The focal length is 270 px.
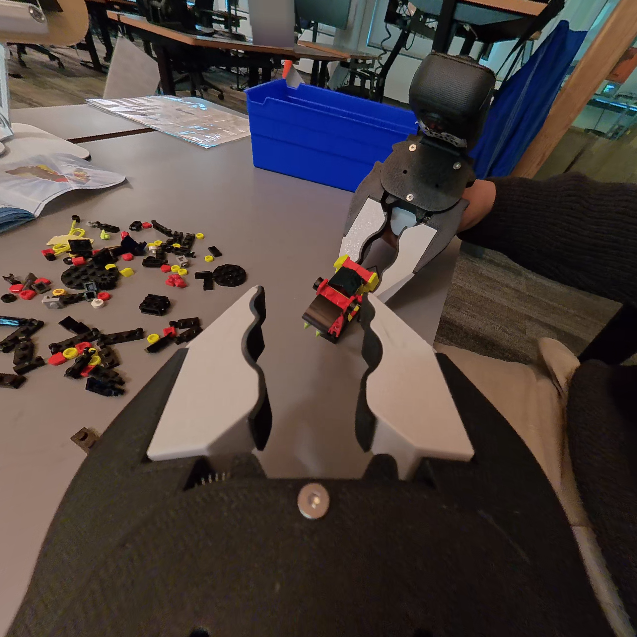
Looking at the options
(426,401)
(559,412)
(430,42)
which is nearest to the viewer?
(426,401)

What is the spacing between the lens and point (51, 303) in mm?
206

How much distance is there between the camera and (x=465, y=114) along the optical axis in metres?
0.15

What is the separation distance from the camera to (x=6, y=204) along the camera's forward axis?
0.874 ft

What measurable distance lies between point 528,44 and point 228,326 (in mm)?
3373

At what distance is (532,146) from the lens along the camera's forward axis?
2.07 meters

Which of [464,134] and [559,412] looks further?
[559,412]

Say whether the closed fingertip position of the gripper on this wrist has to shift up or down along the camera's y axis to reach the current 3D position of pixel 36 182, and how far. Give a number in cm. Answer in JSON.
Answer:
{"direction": "up", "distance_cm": 13.8}

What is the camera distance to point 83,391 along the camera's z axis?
173mm

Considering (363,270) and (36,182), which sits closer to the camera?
(363,270)

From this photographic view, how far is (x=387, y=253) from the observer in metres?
0.35

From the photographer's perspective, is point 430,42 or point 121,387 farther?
point 430,42

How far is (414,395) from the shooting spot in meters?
0.08

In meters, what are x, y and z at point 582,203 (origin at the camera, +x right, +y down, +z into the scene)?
(0.268, -0.117, 0.271)

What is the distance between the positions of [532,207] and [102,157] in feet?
1.87

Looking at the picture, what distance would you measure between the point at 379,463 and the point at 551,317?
2.02 meters

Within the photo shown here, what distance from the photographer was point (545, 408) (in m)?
0.28

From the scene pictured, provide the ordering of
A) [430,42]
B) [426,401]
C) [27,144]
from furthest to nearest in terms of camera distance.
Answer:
[430,42]
[27,144]
[426,401]

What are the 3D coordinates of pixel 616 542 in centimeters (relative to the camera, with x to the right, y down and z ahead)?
(19.5, 14.6, 17.5)

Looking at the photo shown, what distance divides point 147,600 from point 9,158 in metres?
0.53

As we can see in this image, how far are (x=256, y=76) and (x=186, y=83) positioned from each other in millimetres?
1195

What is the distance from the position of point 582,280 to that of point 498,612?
0.39 meters

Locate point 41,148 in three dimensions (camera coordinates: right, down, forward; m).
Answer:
(-0.383, -0.236, 0.370)

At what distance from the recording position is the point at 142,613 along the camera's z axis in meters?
0.04

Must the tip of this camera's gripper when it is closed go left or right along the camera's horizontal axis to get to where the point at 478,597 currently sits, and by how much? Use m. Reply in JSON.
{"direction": "right", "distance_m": 0.024}

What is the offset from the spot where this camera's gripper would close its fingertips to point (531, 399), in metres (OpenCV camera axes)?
(0.232, 0.102, 0.138)

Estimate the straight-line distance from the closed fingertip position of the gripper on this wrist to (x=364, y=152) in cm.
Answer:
36.4
